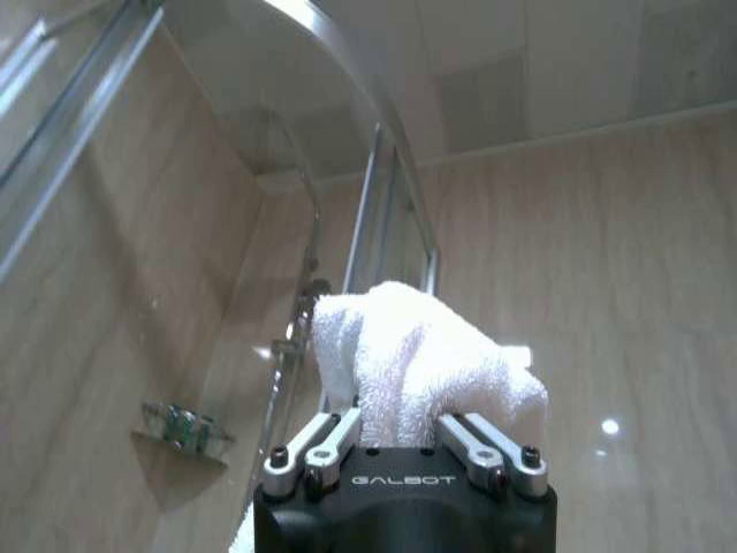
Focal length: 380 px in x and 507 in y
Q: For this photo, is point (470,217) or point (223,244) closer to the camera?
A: Point (470,217).
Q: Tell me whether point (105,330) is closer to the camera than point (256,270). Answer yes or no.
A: Yes.
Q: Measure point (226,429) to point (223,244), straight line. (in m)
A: 0.52 meters.
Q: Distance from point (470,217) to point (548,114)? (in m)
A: 0.34 meters.
